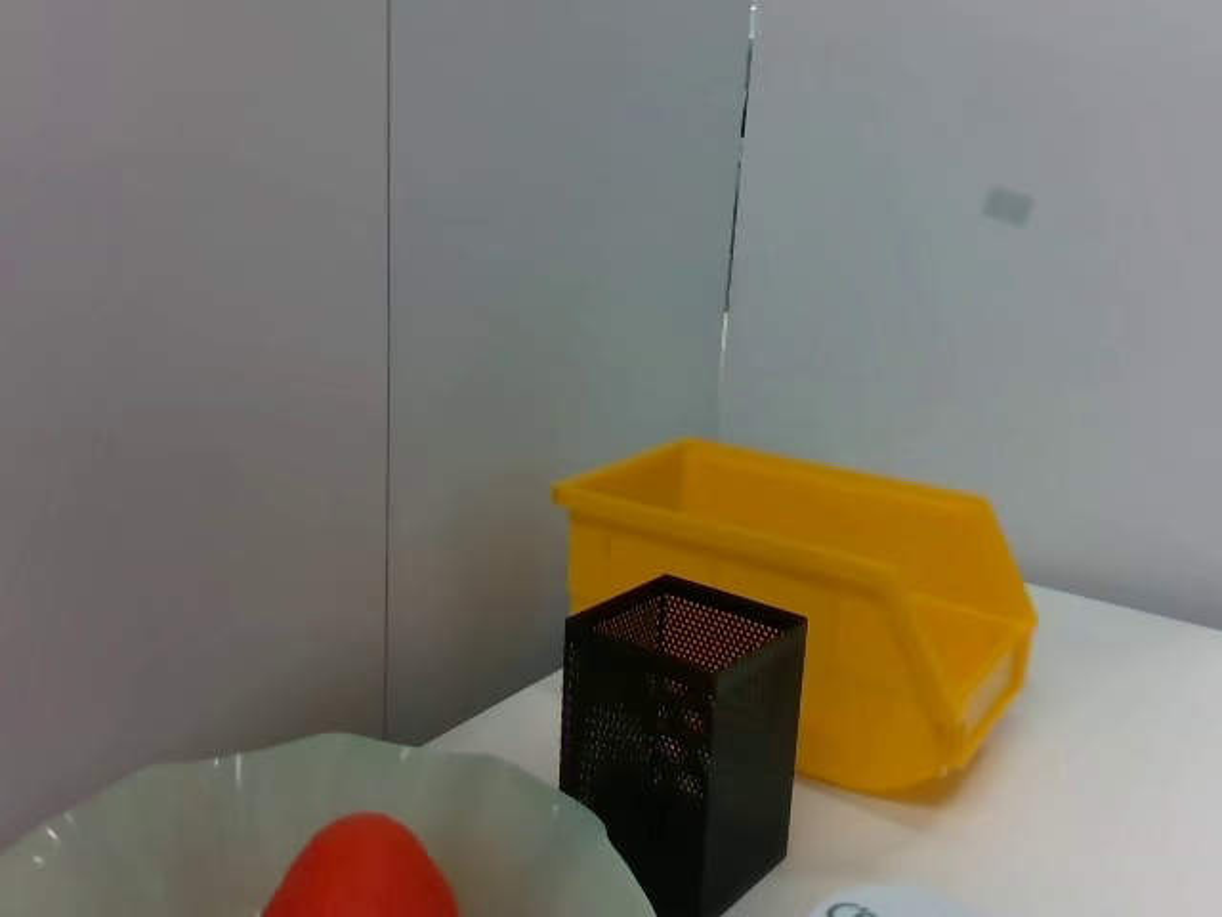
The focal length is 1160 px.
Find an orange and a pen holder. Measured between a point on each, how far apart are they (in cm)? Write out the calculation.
Orange: at (365, 874), depth ≈ 36.4 cm
Pen holder: at (678, 757), depth ≈ 42.8 cm
Offset in the image plane ≈ 10.4 cm
Depth offset = 42.8 − 36.4 = 6.4 cm
Distance = √(offset in the image plane² + depth offset²) = √(10.4² + 6.4²) = 12.2 cm
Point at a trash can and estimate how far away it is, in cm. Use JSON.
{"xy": [823, 591], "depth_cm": 51.7}
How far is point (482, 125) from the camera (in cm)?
59.3
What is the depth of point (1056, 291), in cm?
80.4
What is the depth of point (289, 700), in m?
0.555
